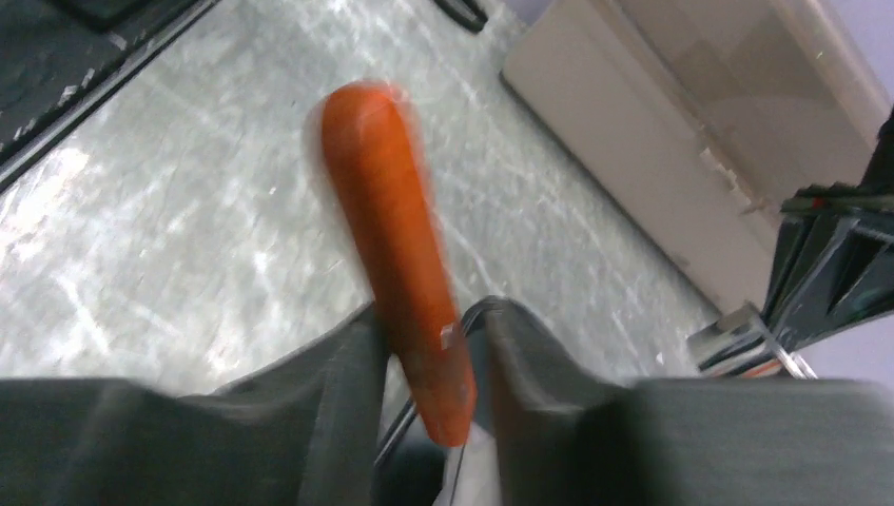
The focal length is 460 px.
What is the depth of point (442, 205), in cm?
32.0
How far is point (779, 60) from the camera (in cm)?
34.3
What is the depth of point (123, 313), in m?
0.182
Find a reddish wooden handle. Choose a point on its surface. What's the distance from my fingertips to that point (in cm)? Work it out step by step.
Where the fingertips would meet: pixel (437, 308), depth ≈ 14.9 cm
Reddish wooden handle: pixel (370, 157), depth ≈ 8.7 cm
Forward = object depth - fingertip depth = 8.7 - 14.9 = -6.2 cm
Right of the fingertips ≈ -1.0 cm
Down from the fingertips ≈ -3.6 cm
Distance = √(forward² + right² + down²) = √((-6.2)² + (-1.0)² + (-3.6)²) = 7.2 cm
